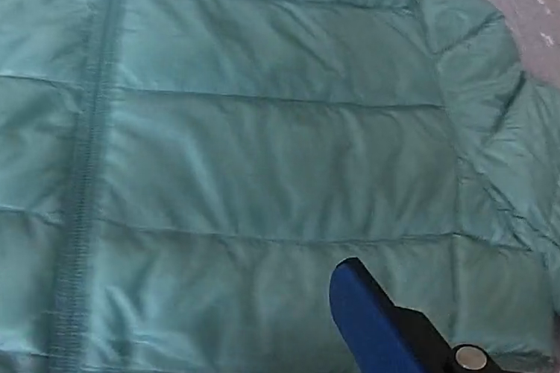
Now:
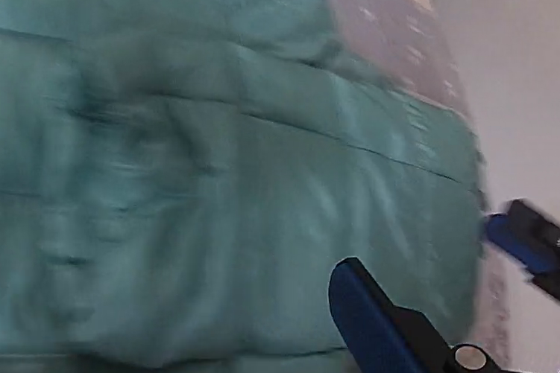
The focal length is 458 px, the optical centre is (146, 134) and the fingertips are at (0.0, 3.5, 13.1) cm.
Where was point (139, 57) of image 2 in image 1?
[365, 110]
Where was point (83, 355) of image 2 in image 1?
out of view
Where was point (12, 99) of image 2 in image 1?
[258, 155]
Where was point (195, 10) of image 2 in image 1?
[401, 61]
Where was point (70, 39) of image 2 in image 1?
[302, 100]
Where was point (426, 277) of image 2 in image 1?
out of view
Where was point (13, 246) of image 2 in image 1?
[265, 283]
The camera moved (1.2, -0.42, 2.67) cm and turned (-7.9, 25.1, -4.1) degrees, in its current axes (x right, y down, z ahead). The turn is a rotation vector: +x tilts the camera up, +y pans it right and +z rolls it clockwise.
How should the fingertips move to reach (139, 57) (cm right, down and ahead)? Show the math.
In image 1: (365, 110)
Lens distortion: too large to triangulate
Depth by eye: about 20.2 cm
Right of the camera = (x - centre x) * depth / focal length = (139 - 146) * 20.2 / 458 = -0.3 cm
Down from the camera = (y - centre y) * depth / focal length = (57 - 134) * 20.2 / 458 = -3.4 cm
From the fingertips = (right, down, depth) - fingertips = (-0.3, -3.4, 20.2) - (0.0, 3.5, 13.1) = (-0.3, -6.9, 7.1) cm
Between the fingers? no
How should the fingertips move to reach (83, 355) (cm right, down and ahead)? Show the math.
In image 1: out of view, so can't triangulate
Depth by eye: about 14.7 cm
Right of the camera: about -2.2 cm
Down from the camera: about 7.8 cm
From the fingertips = (right, down, depth) - fingertips = (-2.2, 7.8, 14.7) - (0.0, 3.5, 13.1) = (-2.2, 4.3, 1.6) cm
Between the fingers? no
